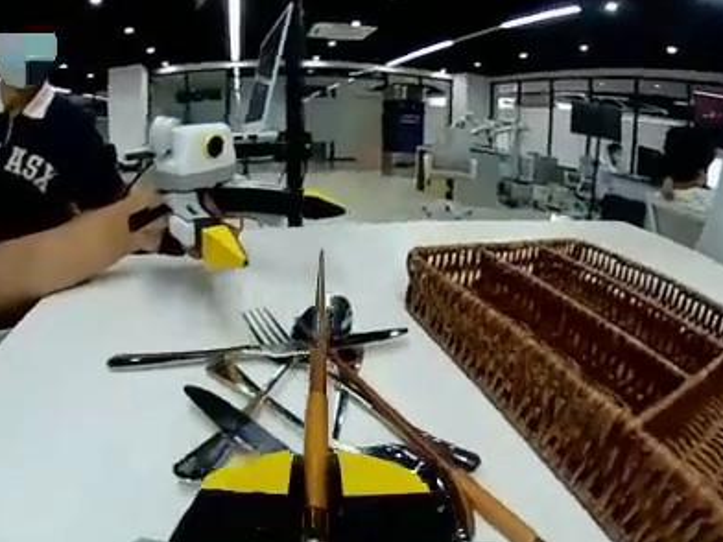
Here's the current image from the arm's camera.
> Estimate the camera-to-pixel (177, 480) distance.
about 11.5 cm
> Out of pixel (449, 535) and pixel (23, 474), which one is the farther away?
pixel (23, 474)
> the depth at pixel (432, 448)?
about 13.8 cm
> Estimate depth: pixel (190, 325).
about 20.0 cm
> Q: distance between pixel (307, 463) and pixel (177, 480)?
about 5.4 cm
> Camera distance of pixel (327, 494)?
about 9.3 cm
